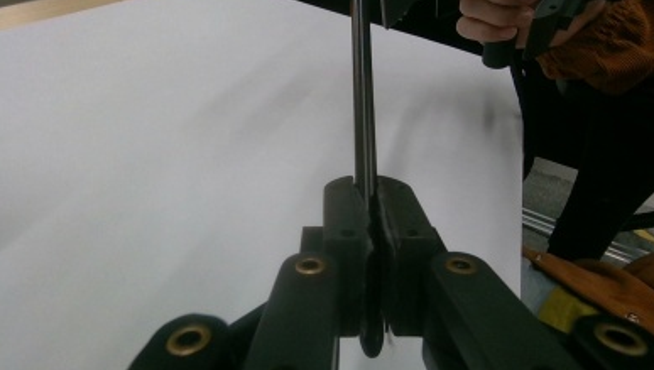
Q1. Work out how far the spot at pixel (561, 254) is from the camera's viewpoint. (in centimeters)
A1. 48 centimeters

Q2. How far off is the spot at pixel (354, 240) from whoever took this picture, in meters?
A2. 0.08 meters

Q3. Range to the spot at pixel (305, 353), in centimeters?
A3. 5 centimeters

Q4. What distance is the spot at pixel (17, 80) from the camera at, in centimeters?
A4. 30 centimeters

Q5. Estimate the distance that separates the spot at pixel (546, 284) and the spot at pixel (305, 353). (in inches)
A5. 13 inches

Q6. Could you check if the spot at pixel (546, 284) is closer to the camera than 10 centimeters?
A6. no

